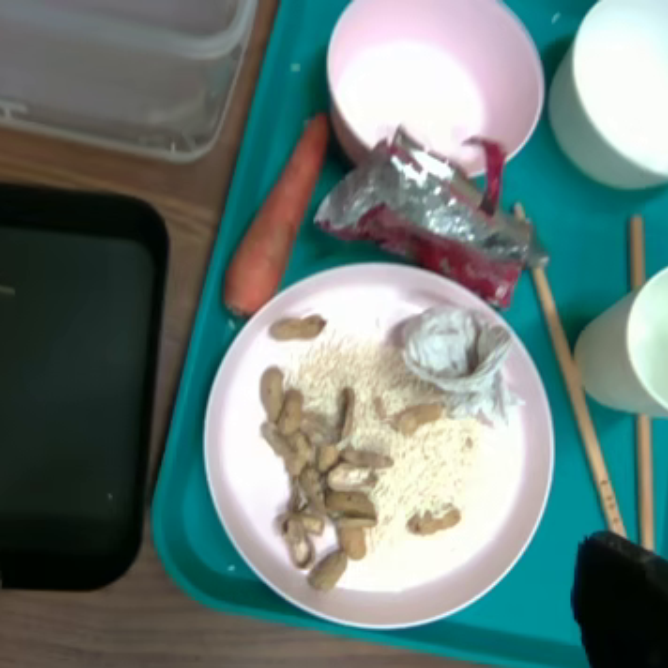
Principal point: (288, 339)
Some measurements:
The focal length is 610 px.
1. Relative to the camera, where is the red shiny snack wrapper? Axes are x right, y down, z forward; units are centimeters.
(5.9, -6.5, 29.7)
